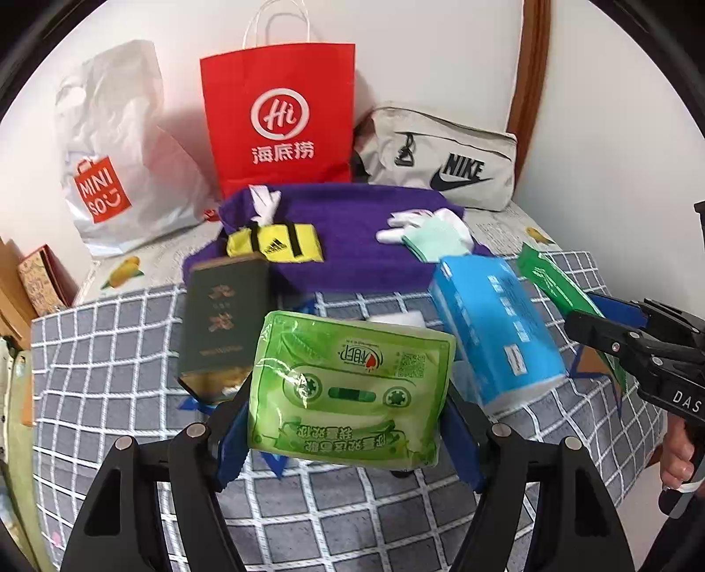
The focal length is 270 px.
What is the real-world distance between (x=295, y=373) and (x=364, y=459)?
0.128 feet

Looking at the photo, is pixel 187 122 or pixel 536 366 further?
pixel 187 122

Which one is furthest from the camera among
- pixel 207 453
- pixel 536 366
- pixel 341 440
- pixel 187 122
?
pixel 187 122

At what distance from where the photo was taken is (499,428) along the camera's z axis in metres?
0.07

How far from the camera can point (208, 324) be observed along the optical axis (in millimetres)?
187

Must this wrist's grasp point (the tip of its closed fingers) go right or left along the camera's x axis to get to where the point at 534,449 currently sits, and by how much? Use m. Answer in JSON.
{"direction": "right", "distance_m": 0.060}

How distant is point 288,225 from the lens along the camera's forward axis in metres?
0.32

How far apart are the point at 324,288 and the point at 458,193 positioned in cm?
32.7

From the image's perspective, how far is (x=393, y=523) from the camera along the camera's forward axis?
0.15 m

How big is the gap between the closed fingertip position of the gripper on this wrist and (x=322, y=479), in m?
0.10

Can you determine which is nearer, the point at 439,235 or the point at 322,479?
the point at 322,479

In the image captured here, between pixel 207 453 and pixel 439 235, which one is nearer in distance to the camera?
pixel 207 453

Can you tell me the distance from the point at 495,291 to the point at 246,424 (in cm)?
23.5

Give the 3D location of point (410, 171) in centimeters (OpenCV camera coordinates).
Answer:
(10.5, -22.7, 40.9)

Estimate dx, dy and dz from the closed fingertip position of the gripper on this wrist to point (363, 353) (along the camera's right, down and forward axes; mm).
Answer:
(6, -18, -37)

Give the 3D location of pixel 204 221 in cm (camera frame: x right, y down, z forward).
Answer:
(-23.8, -13.9, 38.8)

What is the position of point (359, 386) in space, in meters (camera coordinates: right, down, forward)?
(0.004, 0.028, 0.090)

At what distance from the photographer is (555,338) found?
0.27 meters

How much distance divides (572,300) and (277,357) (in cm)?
17.4

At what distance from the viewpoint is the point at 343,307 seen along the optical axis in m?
0.28

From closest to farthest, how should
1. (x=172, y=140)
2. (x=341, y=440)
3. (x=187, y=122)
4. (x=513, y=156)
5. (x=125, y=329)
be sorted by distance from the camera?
(x=341, y=440)
(x=125, y=329)
(x=172, y=140)
(x=187, y=122)
(x=513, y=156)

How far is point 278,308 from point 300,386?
0.20 m

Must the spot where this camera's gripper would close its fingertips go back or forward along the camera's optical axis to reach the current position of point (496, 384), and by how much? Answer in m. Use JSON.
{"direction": "forward", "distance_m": 0.045}

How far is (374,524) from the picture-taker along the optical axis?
0.15m

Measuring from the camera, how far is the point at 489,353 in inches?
7.53

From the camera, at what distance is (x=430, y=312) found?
28.7 centimetres

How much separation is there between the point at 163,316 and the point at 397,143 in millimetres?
436
